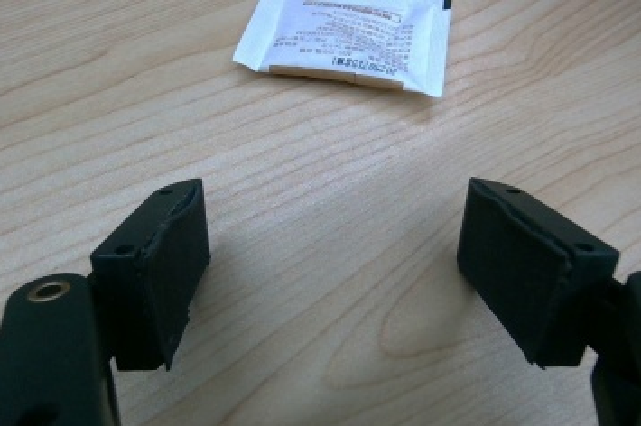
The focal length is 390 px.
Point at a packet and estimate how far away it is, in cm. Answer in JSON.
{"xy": [365, 42], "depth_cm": 13.1}
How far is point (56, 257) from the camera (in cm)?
10.4
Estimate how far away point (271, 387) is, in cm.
9.1
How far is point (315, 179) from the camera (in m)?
0.115
